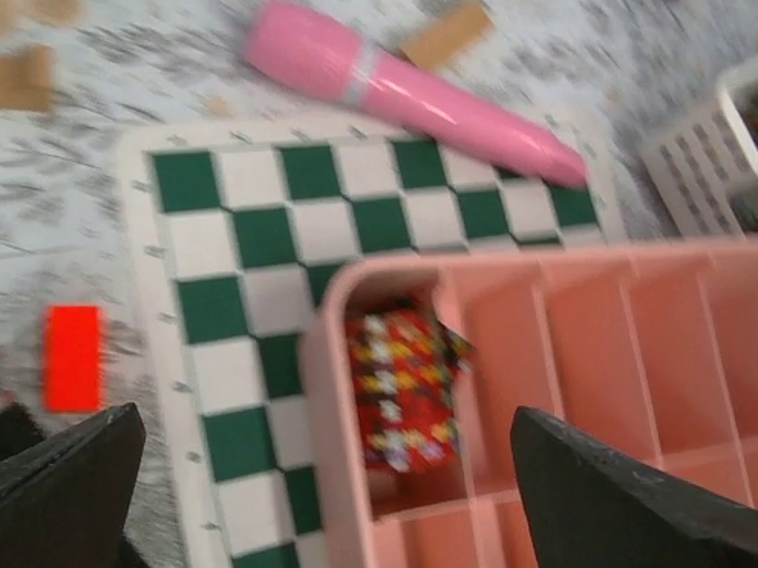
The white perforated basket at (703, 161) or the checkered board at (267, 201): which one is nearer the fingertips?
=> checkered board
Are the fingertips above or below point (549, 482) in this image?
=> above
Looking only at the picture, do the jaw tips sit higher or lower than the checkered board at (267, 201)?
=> lower
